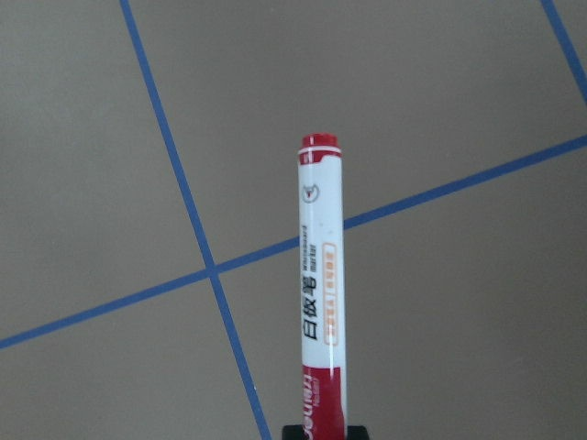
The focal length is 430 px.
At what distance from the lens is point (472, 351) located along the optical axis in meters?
0.403

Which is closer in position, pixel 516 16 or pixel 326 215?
pixel 326 215

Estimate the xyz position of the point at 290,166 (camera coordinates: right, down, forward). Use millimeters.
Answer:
(-3, -57, 439)

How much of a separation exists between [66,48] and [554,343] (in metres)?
0.599

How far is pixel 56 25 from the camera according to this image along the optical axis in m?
0.492

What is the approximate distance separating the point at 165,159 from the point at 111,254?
120 mm

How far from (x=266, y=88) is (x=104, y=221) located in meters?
0.230

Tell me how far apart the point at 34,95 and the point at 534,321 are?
584mm

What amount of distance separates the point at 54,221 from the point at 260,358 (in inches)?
10.94

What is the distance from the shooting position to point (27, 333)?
1.575 ft

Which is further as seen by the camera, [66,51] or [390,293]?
[66,51]

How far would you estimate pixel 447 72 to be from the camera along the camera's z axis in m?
0.417

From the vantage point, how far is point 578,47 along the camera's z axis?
39.8cm

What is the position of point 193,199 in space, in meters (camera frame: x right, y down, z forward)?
(-0.107, -0.024, 0.455)

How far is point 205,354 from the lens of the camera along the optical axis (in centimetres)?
44.6

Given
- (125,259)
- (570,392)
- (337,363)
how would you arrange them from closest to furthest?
(337,363) → (570,392) → (125,259)

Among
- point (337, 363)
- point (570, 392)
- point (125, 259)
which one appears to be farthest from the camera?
point (125, 259)

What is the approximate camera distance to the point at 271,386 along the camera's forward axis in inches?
17.06

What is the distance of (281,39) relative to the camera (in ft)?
1.463

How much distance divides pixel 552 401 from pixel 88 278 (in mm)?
483

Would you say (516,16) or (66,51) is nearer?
(516,16)

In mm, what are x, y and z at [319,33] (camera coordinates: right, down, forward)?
(27, -195, 440)

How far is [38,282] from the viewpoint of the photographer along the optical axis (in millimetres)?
480
